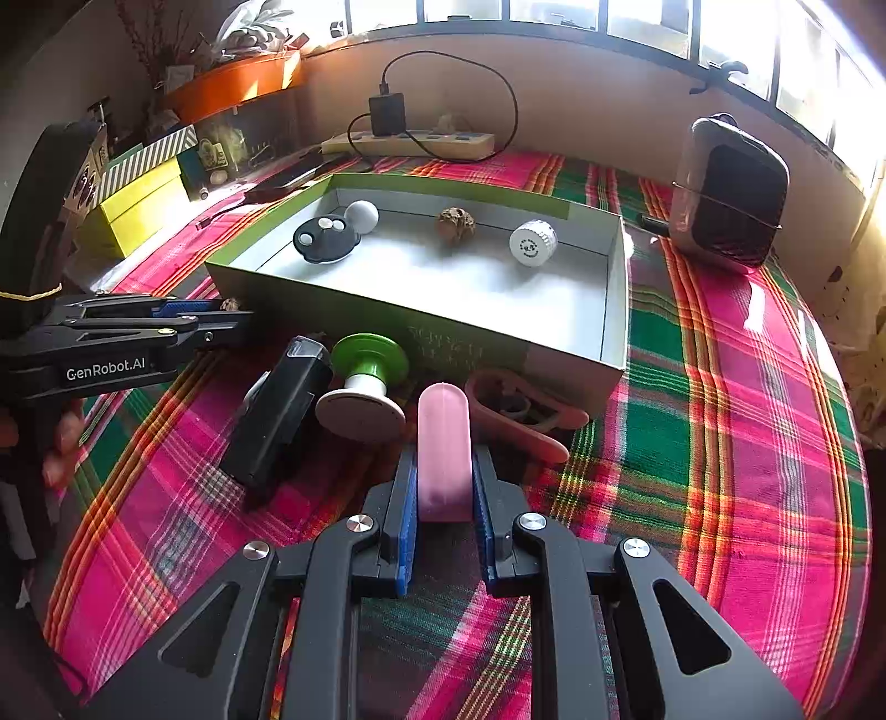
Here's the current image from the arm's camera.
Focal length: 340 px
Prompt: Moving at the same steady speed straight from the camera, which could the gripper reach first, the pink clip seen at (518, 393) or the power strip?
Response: the pink clip

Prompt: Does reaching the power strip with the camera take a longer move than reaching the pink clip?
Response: yes

